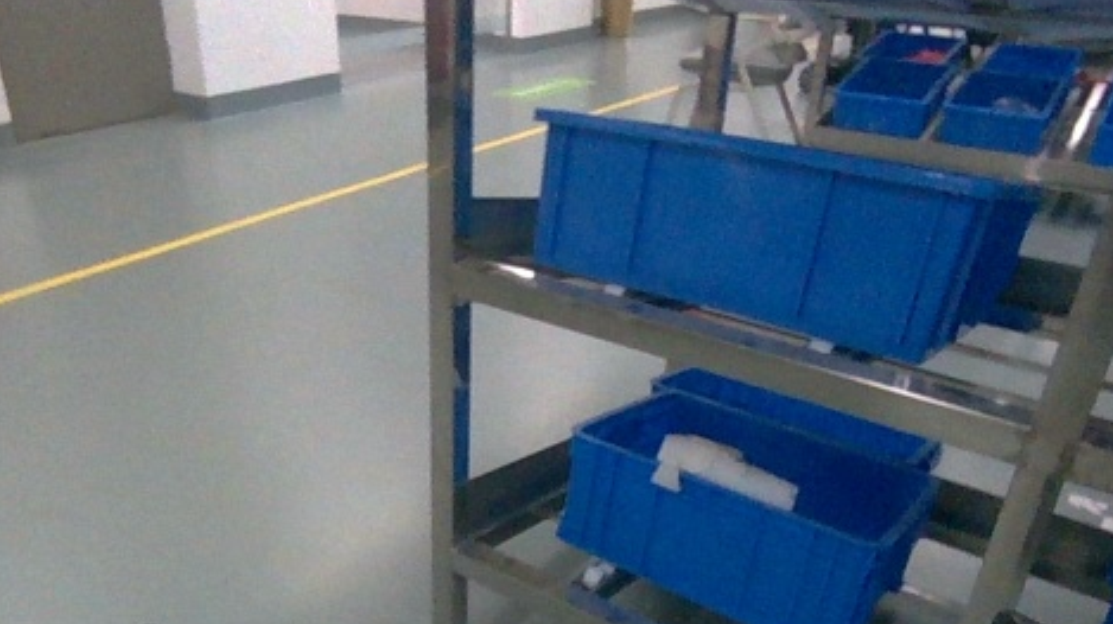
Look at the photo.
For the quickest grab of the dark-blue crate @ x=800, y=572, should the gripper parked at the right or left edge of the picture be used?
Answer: right
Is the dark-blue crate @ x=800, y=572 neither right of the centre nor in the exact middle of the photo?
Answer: no
